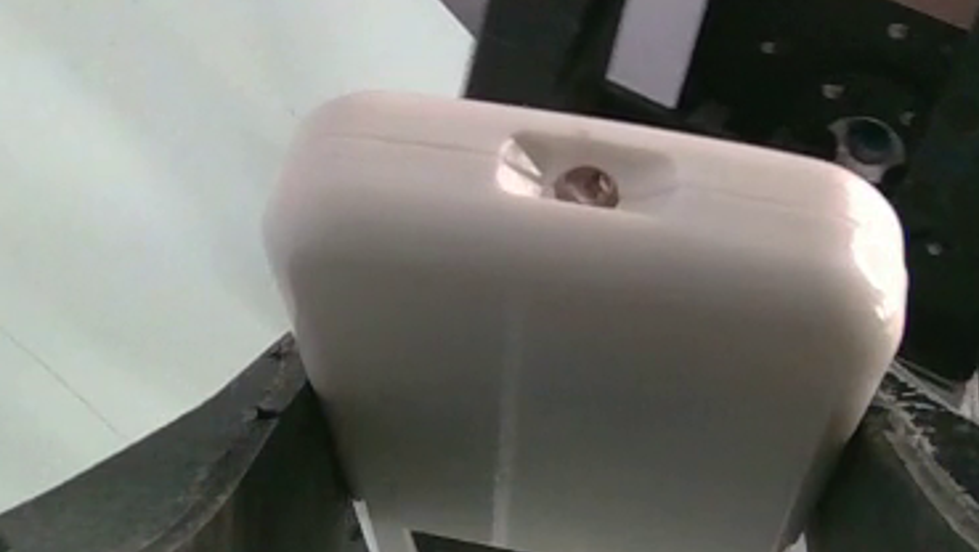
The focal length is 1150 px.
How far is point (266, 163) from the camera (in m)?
0.628
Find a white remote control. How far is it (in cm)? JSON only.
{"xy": [595, 295], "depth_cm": 9.4}
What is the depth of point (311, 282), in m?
0.098
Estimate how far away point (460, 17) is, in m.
0.891
